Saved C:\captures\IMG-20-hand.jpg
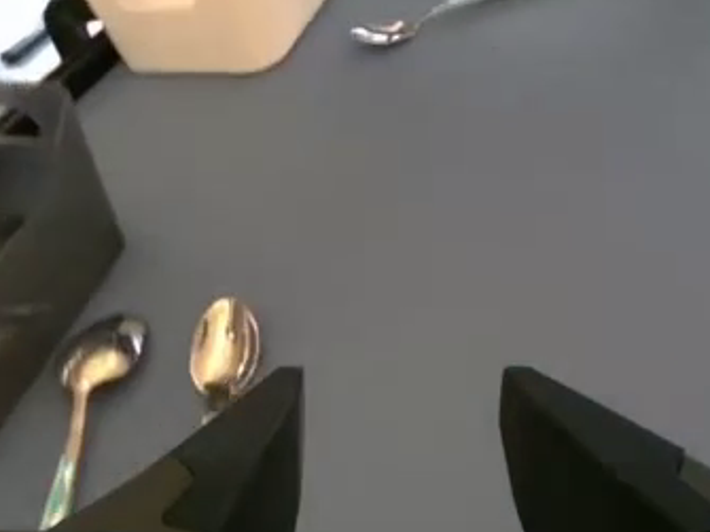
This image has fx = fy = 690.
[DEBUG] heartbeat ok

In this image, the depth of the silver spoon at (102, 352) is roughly 28.6 cm.
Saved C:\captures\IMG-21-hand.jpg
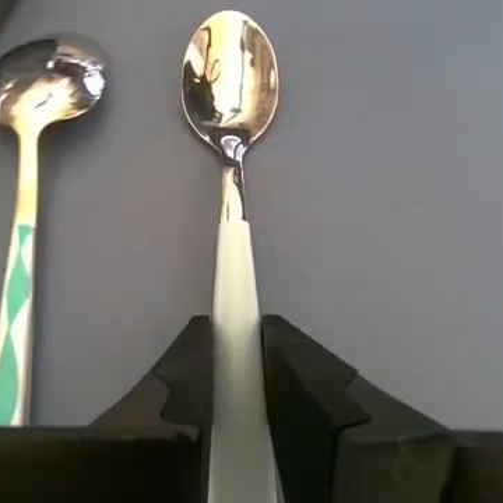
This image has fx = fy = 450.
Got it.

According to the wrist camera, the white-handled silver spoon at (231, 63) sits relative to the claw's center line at 6.2 cm up.
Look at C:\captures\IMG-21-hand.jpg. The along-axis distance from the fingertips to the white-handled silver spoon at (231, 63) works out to 2.9 cm.
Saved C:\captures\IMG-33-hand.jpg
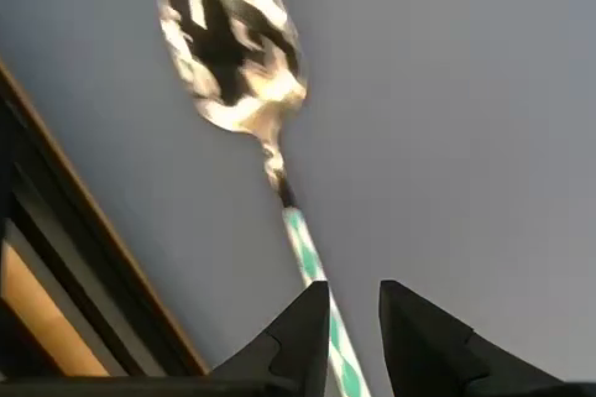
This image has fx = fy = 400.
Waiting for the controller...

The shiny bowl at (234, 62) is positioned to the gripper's left.
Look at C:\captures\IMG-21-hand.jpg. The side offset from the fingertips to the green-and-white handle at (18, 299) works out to 4.6 cm to the left.
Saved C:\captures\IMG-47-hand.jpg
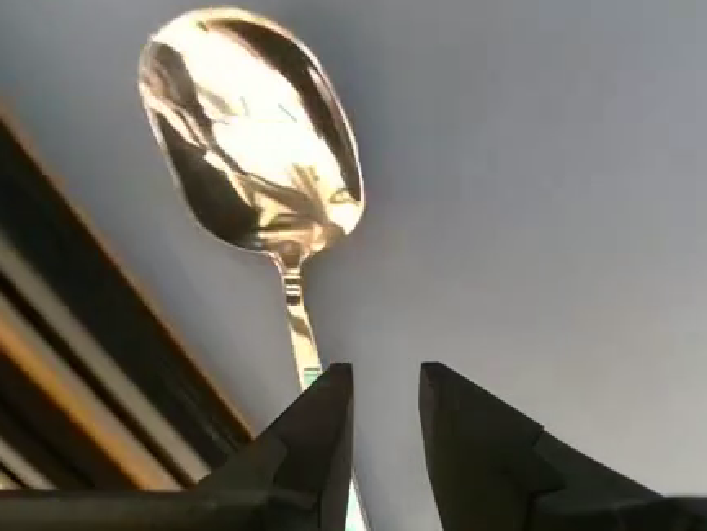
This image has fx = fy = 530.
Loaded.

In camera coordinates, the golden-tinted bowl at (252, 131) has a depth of 9.1 cm.
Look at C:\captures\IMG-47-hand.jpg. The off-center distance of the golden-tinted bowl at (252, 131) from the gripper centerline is 2.4 cm to the left.
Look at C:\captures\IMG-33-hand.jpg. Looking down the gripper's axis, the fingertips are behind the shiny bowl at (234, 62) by 3.2 cm.
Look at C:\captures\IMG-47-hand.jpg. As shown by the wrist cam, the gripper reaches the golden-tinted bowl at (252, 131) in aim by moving up.
